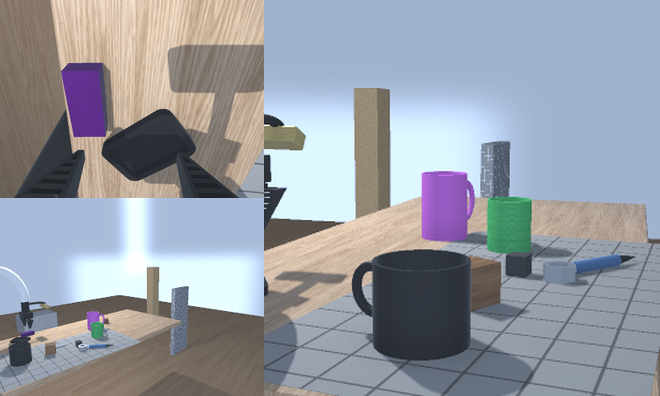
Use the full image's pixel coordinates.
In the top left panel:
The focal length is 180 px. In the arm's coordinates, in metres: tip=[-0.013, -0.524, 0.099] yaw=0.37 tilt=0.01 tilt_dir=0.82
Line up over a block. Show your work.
Block: pixel (85, 98)
Going straight down, the gripper lands at: (131, 107)
Offset right in the image ≈ -0.041 m
Offset up in the image ≈ 0.021 m
Image right, in the arm's axes = (cos(yaw), sin(yaw)) = (cos(0.37), sin(0.37)) = (0.932, 0.362)
Image up, in the arm's axes = (-sin(yaw), cos(yaw)) = (-0.362, 0.932)
Move = offset right × image right + offset up × image up = -0.041 × (0.932, 0.362) + 0.021 × (-0.362, 0.932) = (-0.046, 0.005) m
Goal = tip + move = (-0.013, -0.524) + (-0.046, 0.005) = (-0.059, -0.519) m
Distance to move = √((-0.046)² + 0.005²) = 0.046 m
Lined up before moving (within 0.02 m)? 0.046 ≥ 0.02, so no
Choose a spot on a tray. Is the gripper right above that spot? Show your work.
Tray: pixel (148, 145)
Going straight down, the gripper lands at: (131, 107)
Offset right in the image ≈ 0.021 m
Offset up in the image ≈ -0.051 m
Image right, in the arm's axes = (cos(yaw), sin(yaw)) = (cos(0.37), sin(0.37)) = (0.932, 0.362)
Image up, in the arm's axes = (-sin(yaw), cos(yaw)) = (-0.362, 0.932)
Move = offset right × image right + offset up × image up = 0.021 × (0.932, 0.362) + (-0.051) × (-0.362, 0.932) = (0.038, -0.040) m
Goal = tip + move = (-0.013, -0.524) + (0.038, -0.040) = (0.025, -0.564) m
Distance to move = √(0.038² + (-0.040)²) = 0.055 m
Lined up (within 0.02 m)? 0.055 ≥ 0.02, so no
